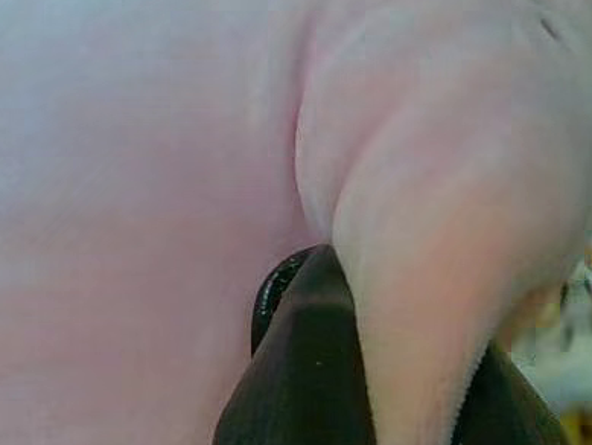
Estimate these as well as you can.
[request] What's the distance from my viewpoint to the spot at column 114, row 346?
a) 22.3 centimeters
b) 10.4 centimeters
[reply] b)
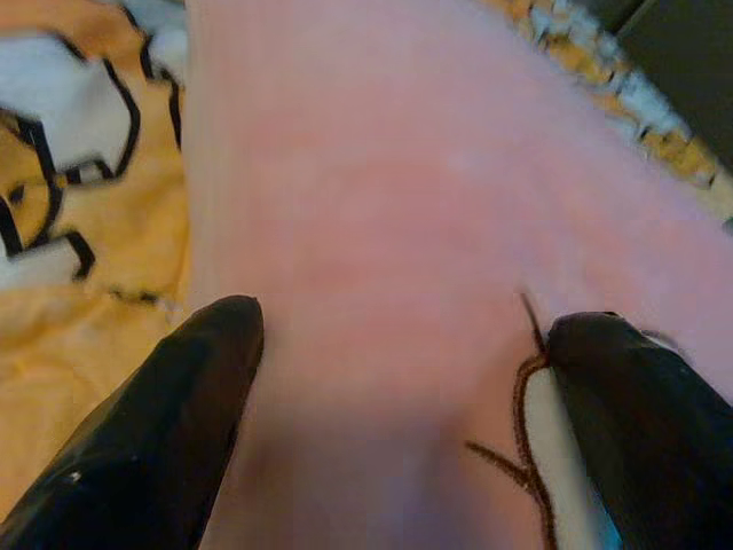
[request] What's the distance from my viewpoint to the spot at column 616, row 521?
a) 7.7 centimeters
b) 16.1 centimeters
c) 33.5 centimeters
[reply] a)
